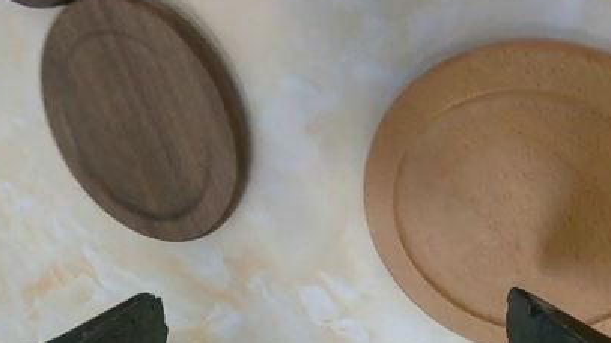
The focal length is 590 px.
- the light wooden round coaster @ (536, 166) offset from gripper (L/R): right 5.1 centimetres
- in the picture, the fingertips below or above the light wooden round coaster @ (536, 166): below
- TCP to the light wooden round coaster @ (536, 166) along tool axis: 2.6 centimetres
